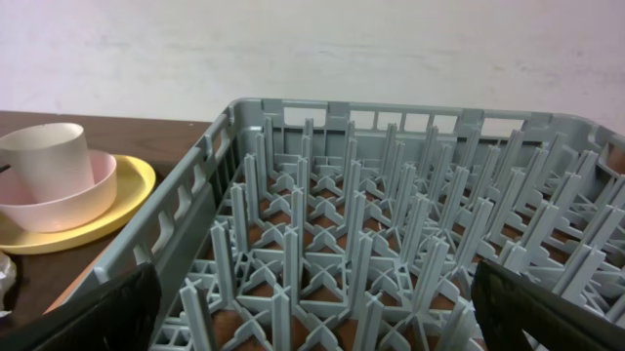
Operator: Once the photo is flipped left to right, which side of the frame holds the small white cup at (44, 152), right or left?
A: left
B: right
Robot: B: right
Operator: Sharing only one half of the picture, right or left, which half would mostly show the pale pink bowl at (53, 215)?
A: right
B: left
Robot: B: left
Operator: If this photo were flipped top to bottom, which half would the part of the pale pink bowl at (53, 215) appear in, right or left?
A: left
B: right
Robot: A: left
